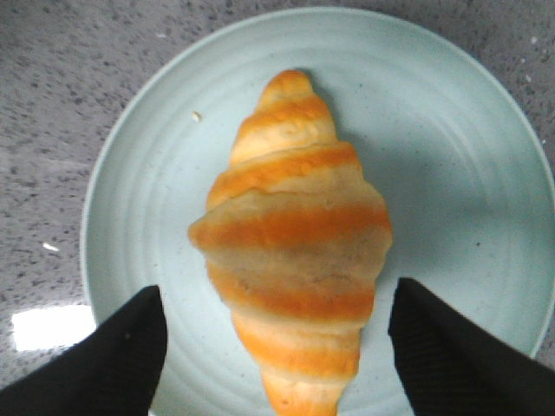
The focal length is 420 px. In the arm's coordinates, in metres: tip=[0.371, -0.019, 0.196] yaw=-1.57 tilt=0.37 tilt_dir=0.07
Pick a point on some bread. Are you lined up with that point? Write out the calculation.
Bread: pixel (291, 236)
Spot straight below the gripper: (285, 284)
Offset right in the image ~ 0.003 m
Offset up in the image ~ 0.019 m
Image right, in the arm's axes = (cos(yaw), sin(yaw)) = (cos(-1.57), sin(-1.57)) = (0.001, -1.000)
Image up, in the arm's axes = (-sin(yaw), cos(yaw)) = (1.000, 0.001)
Move = offset right * image right + offset up * image up = 0.003 * (0.001, -1.000) + 0.019 * (1.000, 0.001) = (0.019, -0.003) m
Goal = tip + move = (0.371, -0.019) + (0.019, -0.003) = (0.390, -0.022) m
Distance to move = sqrt(0.019**2 + (-0.003)**2) = 0.019 m
Lined up (within 0.02 m)? 0.019 < 0.02, so yes
